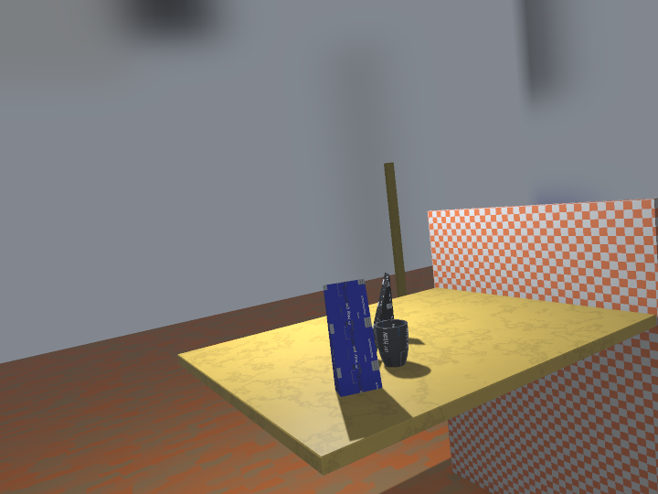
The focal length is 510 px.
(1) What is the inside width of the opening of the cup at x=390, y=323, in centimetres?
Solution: 6.3 centimetres
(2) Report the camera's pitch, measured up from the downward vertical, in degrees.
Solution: 84°
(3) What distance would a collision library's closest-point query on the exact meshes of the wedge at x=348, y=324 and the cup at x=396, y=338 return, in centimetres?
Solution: 7.1 centimetres
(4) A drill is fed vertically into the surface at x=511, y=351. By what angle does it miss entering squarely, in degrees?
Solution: 0°
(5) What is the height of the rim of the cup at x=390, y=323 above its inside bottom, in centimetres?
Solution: 8.6 centimetres
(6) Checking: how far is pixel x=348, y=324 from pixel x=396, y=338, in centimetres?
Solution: 14.5 centimetres
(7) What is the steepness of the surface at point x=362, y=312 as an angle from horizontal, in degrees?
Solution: 79°
